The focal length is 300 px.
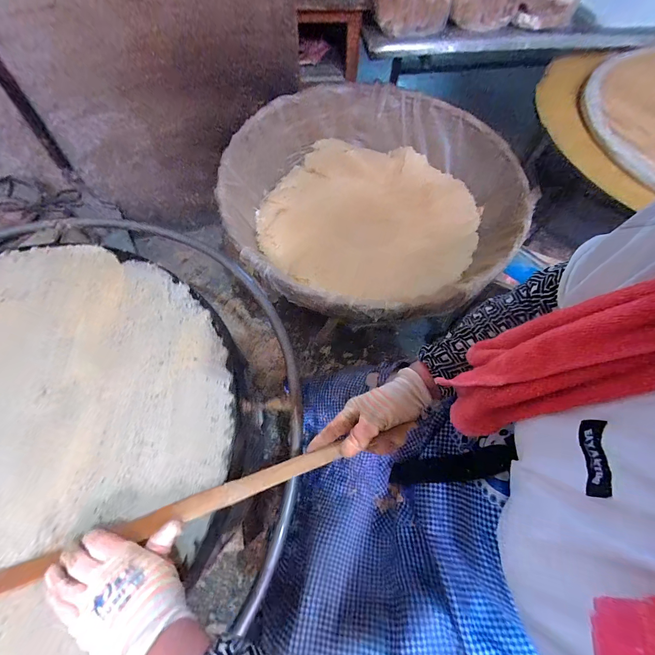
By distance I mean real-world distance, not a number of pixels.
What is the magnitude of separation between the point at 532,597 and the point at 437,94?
1.533 meters

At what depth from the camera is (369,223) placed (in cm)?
88.7

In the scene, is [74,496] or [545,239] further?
[545,239]

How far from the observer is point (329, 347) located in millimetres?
1016

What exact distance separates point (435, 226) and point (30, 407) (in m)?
0.950

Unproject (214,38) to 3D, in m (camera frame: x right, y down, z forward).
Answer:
(-0.284, -0.729, 0.765)

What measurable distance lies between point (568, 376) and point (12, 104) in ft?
4.268

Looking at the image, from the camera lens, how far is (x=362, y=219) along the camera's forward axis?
88.8 centimetres

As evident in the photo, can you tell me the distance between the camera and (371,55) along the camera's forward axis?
2.751 feet

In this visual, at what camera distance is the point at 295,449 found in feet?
1.442

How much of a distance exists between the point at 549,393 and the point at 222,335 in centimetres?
42.1

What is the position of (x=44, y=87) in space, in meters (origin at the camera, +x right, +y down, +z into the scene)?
(-0.730, -0.620, 0.782)

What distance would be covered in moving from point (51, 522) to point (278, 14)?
1135 mm

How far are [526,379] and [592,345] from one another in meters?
0.059

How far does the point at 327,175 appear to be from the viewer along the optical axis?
3.136ft

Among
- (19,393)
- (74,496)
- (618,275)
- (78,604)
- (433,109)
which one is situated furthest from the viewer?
(433,109)

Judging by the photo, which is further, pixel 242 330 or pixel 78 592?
pixel 242 330

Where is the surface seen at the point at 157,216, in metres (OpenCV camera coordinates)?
(-0.644, -0.421, 1.150)

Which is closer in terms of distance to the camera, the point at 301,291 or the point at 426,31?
the point at 301,291

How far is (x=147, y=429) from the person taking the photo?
0.418 meters

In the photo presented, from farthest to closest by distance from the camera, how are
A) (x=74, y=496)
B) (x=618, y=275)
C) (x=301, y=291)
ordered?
(x=301, y=291), (x=74, y=496), (x=618, y=275)

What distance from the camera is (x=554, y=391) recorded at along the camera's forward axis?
22.8 cm

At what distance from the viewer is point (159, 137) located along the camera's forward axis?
3.054 feet
